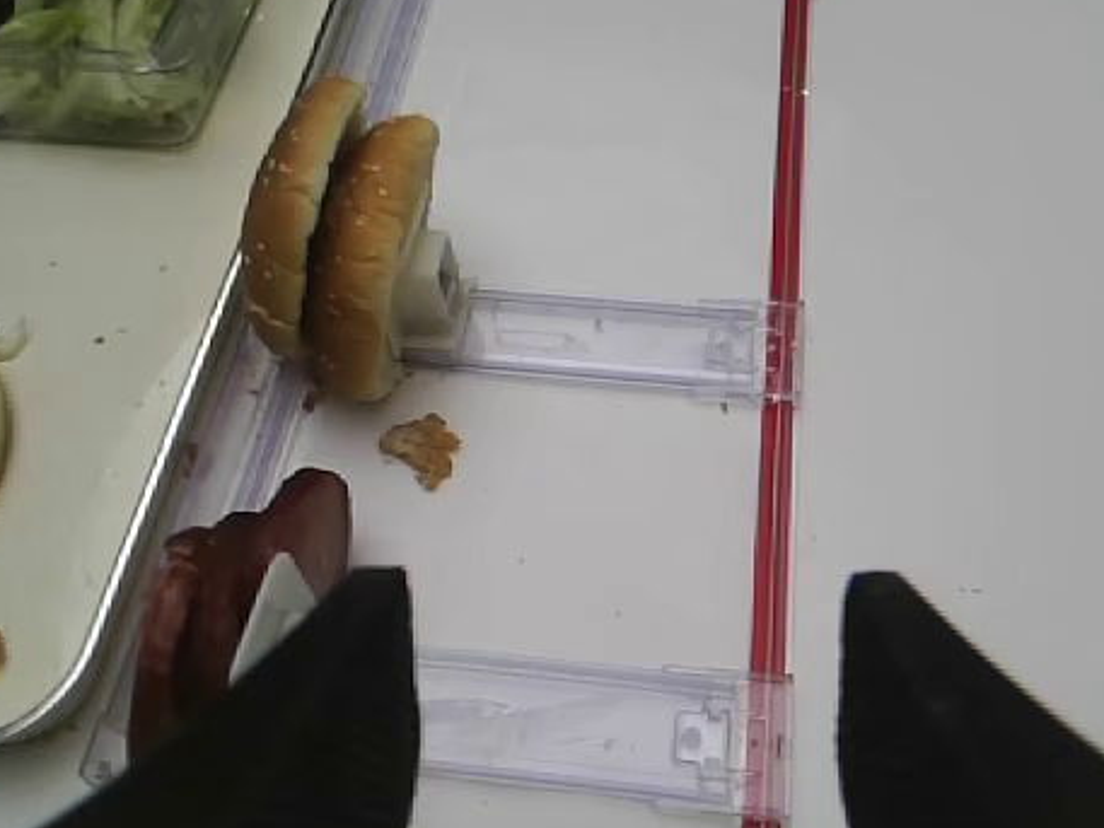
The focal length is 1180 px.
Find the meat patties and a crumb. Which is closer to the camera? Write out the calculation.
Meat patties: at (237, 587), depth ≈ 29.6 cm
Crumb: at (426, 445), depth ≈ 38.0 cm
Compare the depths: 29.6 < 38.0
Answer: meat patties
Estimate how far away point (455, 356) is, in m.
0.400
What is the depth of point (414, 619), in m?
0.347
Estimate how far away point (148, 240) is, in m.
0.429
